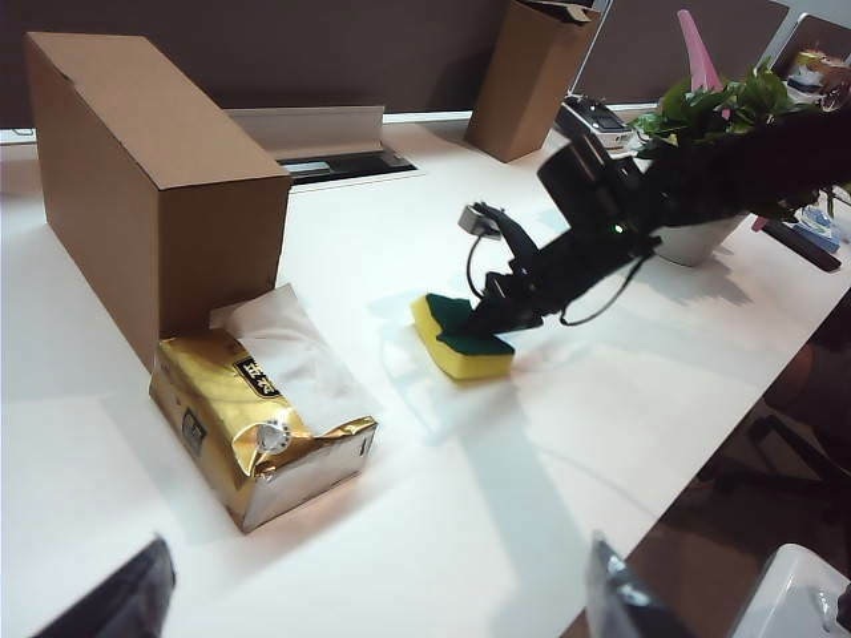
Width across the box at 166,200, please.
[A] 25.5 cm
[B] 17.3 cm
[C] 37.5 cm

A

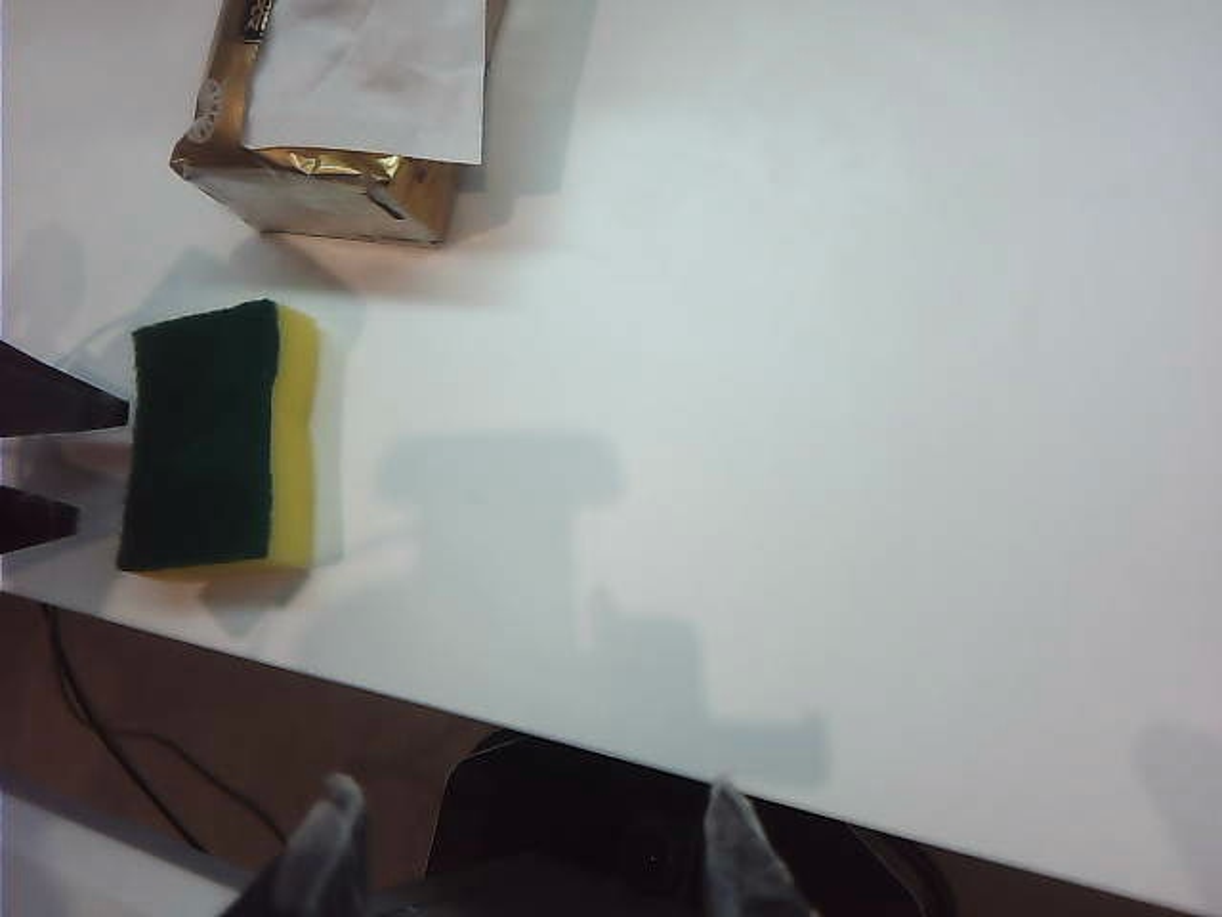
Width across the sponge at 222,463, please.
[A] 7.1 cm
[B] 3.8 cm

A

